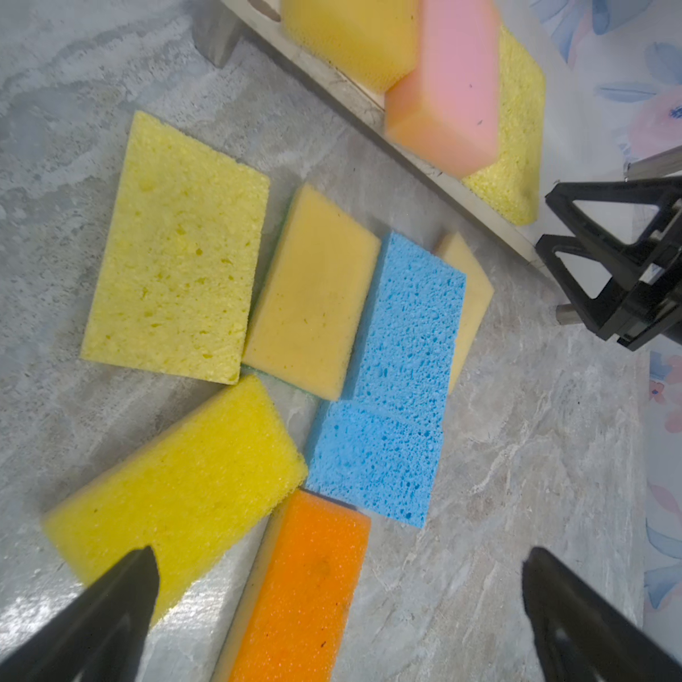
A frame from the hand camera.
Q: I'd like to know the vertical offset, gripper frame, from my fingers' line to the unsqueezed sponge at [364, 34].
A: Up: 0.133 m.
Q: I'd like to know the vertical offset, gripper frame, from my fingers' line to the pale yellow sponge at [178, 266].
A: Up: 0.035 m.
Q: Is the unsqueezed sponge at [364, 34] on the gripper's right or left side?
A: Right.
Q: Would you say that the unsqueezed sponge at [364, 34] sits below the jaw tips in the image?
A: No.
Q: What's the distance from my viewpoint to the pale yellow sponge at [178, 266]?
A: 0.201 m.
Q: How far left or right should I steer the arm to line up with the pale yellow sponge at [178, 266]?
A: Left: 0.082 m.
